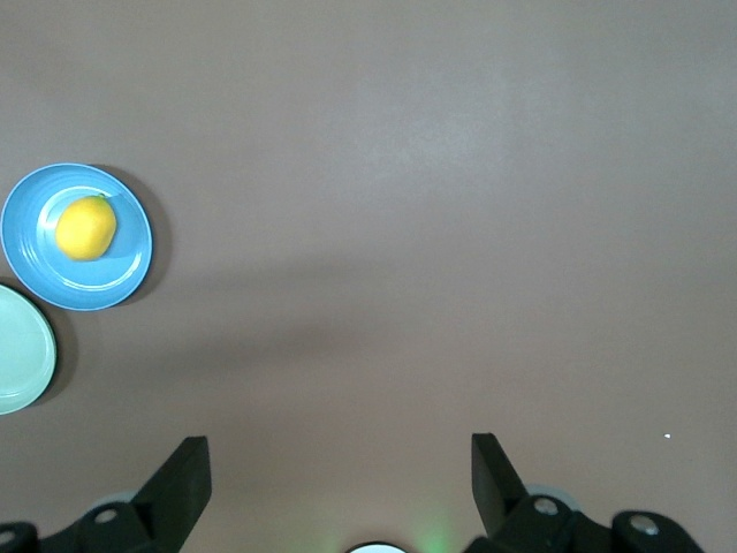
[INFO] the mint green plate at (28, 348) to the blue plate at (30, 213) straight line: 19.4cm
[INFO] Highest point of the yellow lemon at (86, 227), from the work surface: 6.5cm
